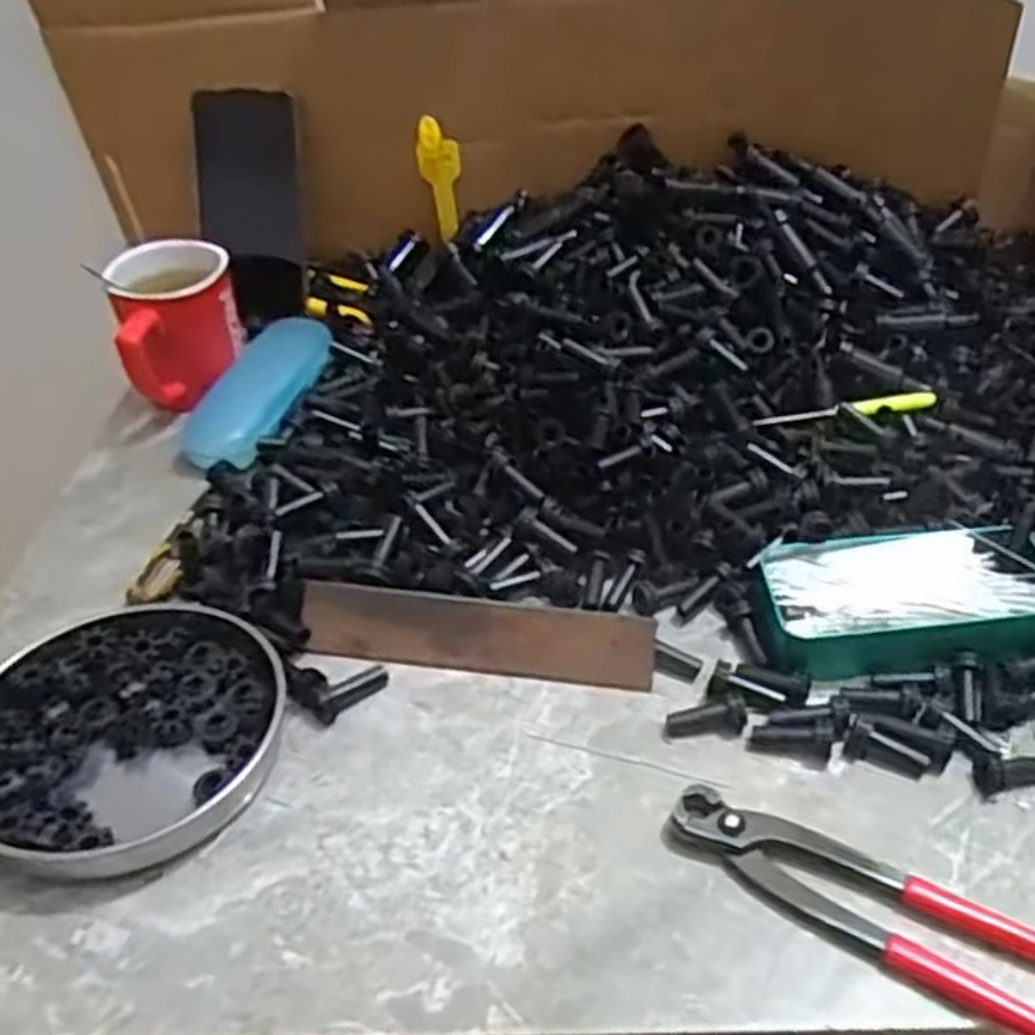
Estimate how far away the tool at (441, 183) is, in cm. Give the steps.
Edges: (427, 115), (452, 241)
Real size across the view ≈ 9.9 cm
Size in the image = sqrt((452 - 427)^2 + (241 - 115)^2) = 128 px
Focal length ≈ 1000 px
Depth = focal length * real size / size in the image = 1000 * 9.9 / 128 = 77.3 cm
